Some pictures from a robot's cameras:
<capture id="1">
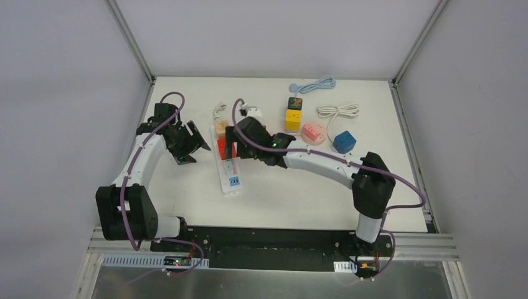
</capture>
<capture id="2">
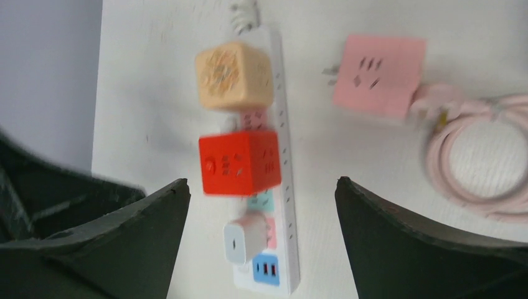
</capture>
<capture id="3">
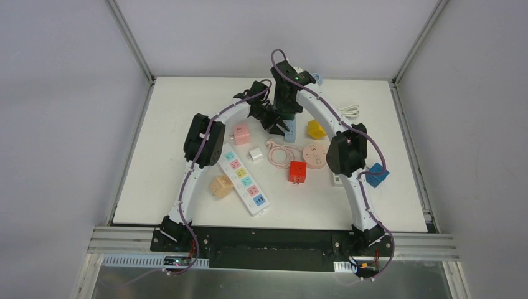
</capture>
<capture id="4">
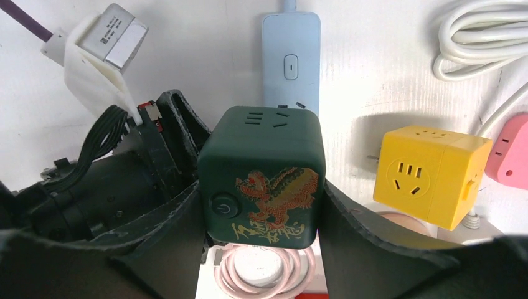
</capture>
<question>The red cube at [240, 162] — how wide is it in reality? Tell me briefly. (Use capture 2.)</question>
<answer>7.8 cm wide.</answer>
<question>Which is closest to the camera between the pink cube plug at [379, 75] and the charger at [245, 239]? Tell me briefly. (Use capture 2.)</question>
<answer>The pink cube plug.</answer>
